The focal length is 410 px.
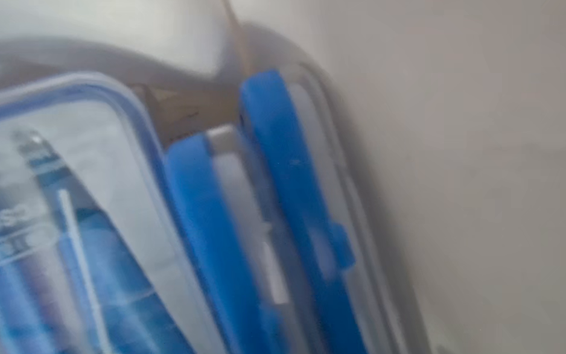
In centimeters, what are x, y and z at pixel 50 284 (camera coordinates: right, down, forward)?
(-4.7, 2.1, 9.1)

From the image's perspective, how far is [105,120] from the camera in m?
0.097

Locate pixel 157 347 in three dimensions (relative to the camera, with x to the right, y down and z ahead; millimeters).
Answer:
(-26, 35, 92)

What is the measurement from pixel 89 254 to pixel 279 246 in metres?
0.040

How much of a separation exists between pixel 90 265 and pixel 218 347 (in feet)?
0.104

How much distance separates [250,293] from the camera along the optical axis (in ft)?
0.286

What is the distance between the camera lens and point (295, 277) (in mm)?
90

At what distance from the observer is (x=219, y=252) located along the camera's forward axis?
0.087 meters

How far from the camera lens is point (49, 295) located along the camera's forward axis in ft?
0.299

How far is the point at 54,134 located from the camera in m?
0.095

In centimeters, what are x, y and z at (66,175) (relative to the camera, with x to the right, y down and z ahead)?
(-4.5, 0.0, 9.4)

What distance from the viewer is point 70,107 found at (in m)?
0.096

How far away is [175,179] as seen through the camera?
89 millimetres

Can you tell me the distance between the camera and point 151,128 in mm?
99
